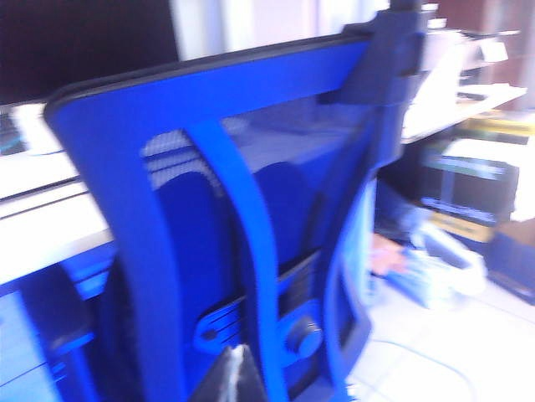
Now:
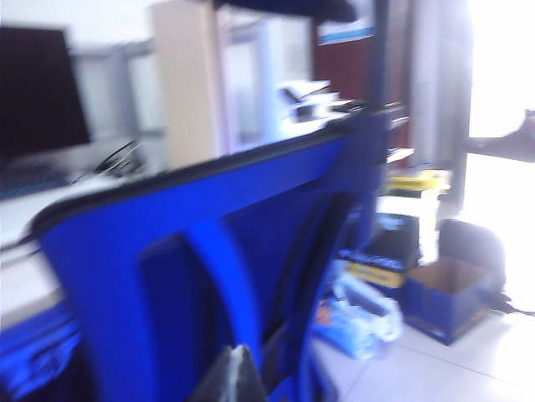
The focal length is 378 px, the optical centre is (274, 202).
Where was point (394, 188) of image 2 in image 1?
[496, 133]
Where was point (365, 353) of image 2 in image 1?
[440, 305]
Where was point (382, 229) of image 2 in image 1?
[476, 177]
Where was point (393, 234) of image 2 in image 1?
[487, 184]
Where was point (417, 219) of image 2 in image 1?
[517, 168]
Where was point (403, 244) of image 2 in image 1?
[496, 196]
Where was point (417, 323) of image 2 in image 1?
[502, 281]
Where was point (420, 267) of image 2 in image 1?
[512, 222]
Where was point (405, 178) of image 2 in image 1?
[509, 122]
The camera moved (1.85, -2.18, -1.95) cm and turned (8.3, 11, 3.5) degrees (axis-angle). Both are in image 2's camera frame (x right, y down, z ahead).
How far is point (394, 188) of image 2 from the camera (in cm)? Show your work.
Same point in image 1: (496, 133)
Lens distortion: small
Without the rotation = (496, 133) rotated by (-8.3, -11, -3.5) degrees = (402, 182)
Disparity in x = 402 - 394 = 8 px, too small to triangulate
Estimated depth ~ 172.5 cm
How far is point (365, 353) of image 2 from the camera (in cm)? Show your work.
Same point in image 1: (440, 305)
Lens distortion: small
Without the rotation = (440, 305) rotated by (-8.3, -11, -3.5) degrees = (372, 350)
Disparity in x = 372 - 365 = 7 px, too small to triangulate
Estimated depth ~ 146.1 cm
